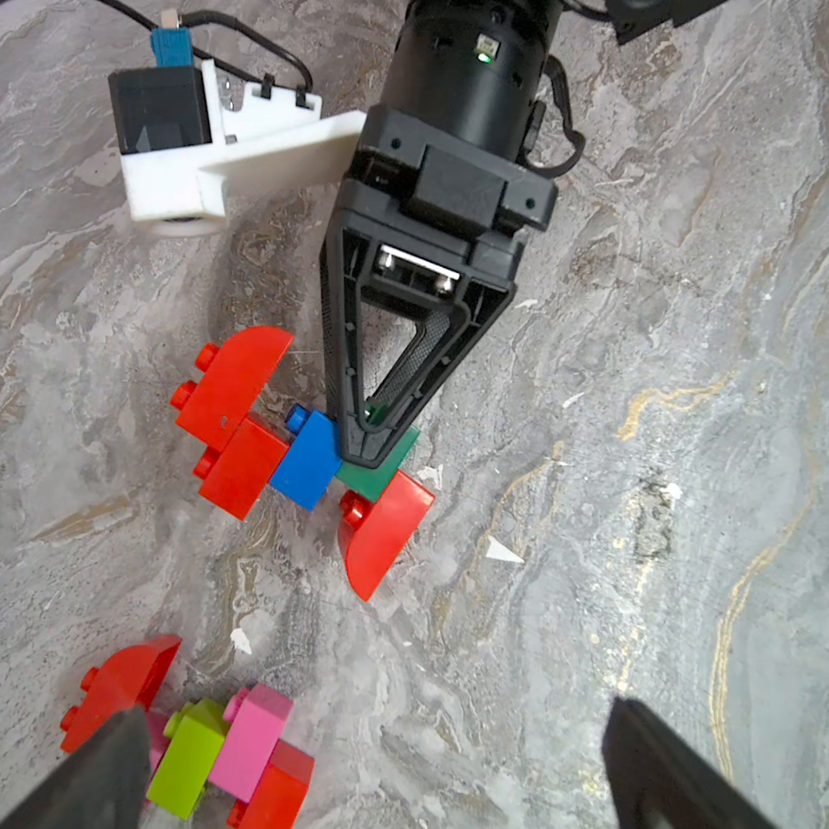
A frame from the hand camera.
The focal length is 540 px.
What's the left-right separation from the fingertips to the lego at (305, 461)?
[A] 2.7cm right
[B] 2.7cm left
[B] 2.7cm left
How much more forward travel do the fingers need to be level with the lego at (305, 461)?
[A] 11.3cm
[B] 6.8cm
[A] 11.3cm
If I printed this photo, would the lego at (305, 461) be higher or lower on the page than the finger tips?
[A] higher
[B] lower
[A] higher
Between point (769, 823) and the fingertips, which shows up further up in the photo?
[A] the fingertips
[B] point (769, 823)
[A] the fingertips
